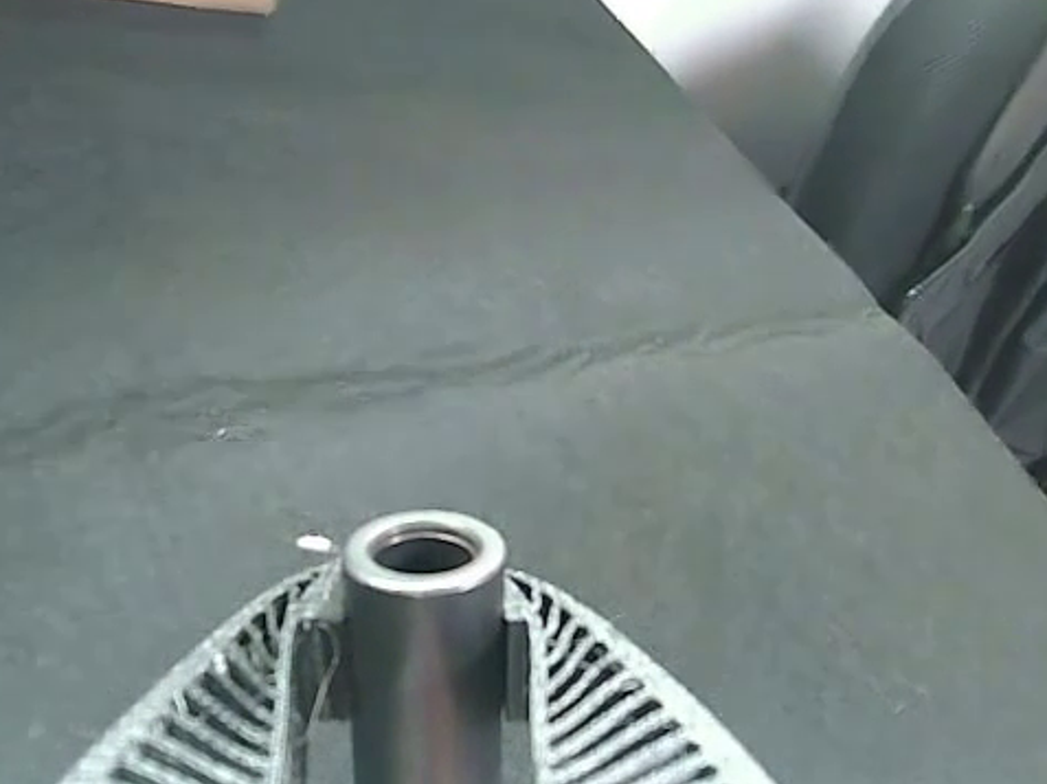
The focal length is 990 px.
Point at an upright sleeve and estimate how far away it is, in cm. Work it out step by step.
Position in the image: (422, 673)
Edge pixels: (341, 673), (505, 673)
Size in the image = 505 − 341 = 164 px
True size ≈ 2.1 cm
Distance = focal length × true size ÷ size in the image = 990 × 2.1 ÷ 164 = 12.7 cm
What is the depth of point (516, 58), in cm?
52.0
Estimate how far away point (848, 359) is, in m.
0.446
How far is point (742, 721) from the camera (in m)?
0.280
